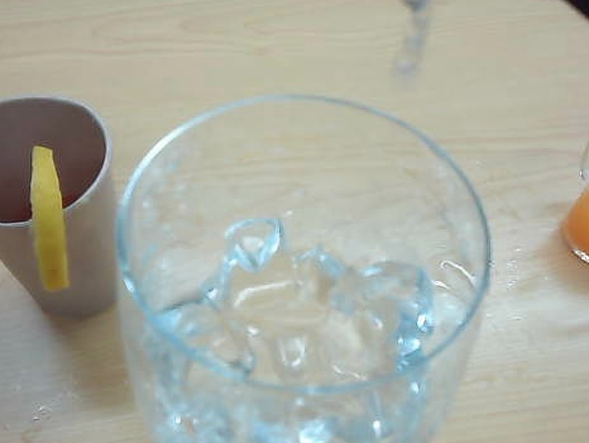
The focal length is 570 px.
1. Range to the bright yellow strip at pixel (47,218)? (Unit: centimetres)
~20.0 cm
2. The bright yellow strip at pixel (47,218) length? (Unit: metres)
~0.054 m
